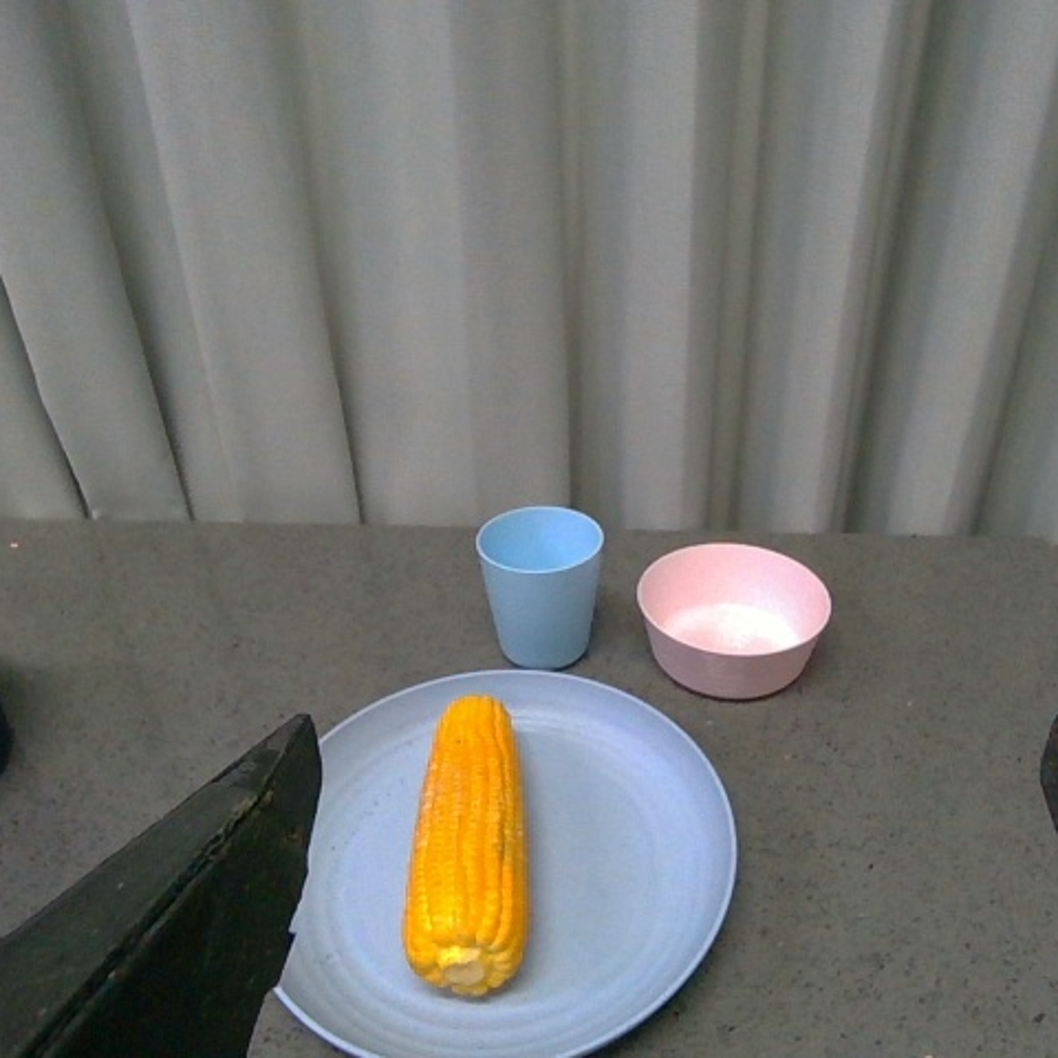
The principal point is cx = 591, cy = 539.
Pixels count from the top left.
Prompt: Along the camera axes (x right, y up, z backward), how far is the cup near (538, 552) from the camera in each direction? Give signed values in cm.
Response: [-3.4, -0.8, -56.9]

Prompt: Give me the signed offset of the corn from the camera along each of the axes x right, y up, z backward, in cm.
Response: [-5.0, -14.4, -35.1]

